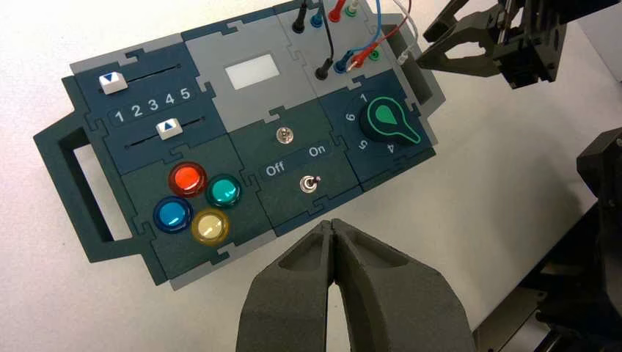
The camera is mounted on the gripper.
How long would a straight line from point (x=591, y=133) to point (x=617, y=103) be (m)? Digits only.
0.092

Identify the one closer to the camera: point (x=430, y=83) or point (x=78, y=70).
point (x=78, y=70)

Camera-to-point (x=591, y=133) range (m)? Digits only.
0.543

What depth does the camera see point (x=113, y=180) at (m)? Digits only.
0.270

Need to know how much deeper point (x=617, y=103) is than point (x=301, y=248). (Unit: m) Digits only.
0.465

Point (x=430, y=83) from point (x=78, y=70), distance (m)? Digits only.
0.355

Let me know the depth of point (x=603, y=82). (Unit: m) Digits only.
0.567

